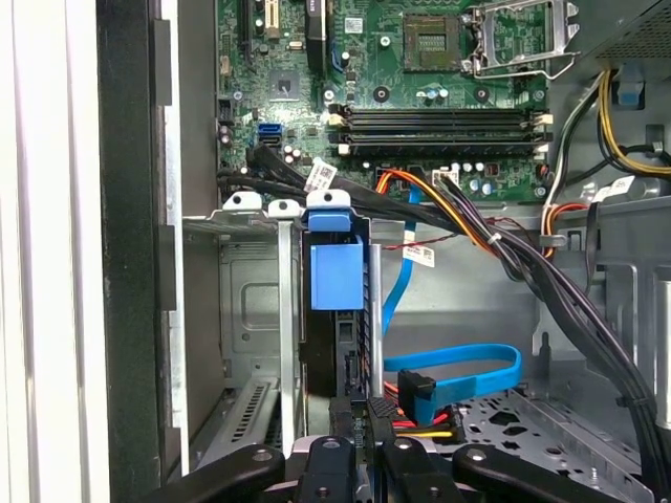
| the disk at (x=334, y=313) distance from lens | 17.4 cm. |
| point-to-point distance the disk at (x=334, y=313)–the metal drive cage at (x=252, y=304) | 16.2 cm. |
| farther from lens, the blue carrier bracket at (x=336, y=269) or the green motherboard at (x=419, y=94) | The green motherboard. |
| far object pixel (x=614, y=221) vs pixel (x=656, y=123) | Pixel (x=656, y=123). |
